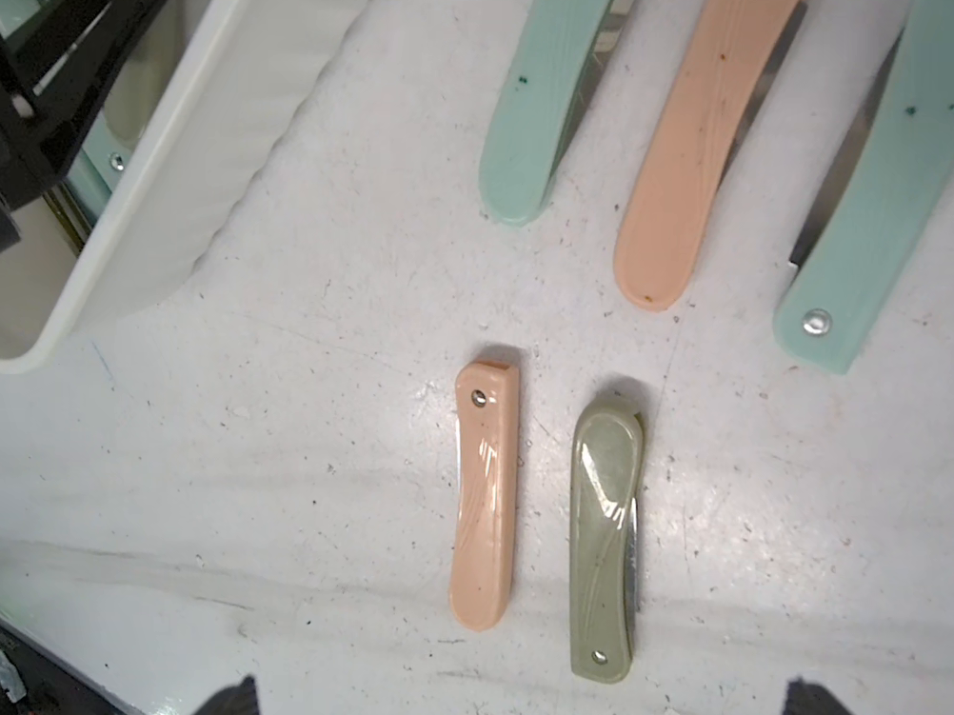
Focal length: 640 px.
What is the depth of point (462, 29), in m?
0.19
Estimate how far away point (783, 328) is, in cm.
16.7
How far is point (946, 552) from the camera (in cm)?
17.3
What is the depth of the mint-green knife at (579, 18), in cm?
16.5
